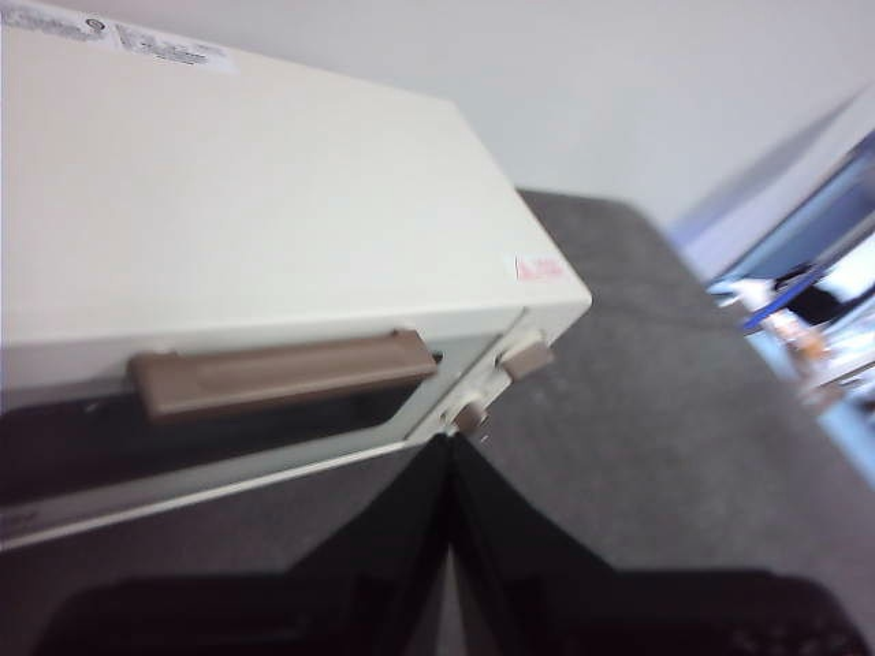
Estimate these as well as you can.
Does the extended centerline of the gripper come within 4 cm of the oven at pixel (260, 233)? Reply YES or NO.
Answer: NO
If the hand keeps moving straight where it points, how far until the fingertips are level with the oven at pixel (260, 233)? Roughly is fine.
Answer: Around 18 cm to go.
